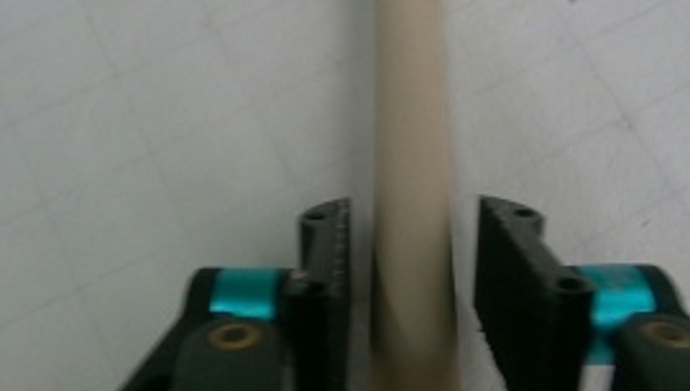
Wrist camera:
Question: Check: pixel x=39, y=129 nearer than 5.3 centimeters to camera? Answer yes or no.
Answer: No.

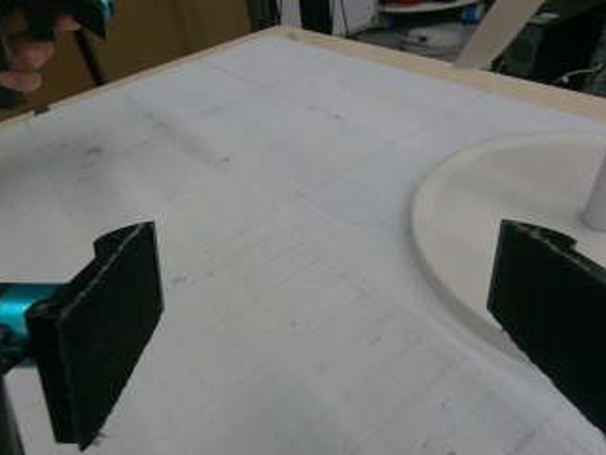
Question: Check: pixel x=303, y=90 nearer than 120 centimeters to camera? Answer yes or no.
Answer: Yes.

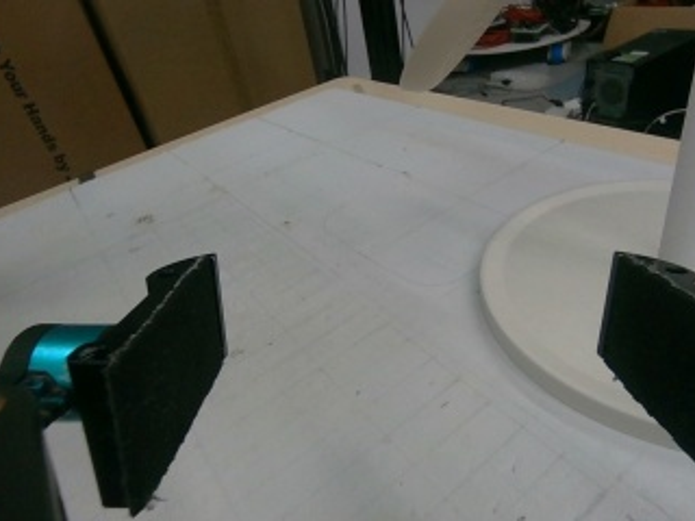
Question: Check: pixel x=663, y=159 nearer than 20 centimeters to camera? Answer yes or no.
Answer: No.

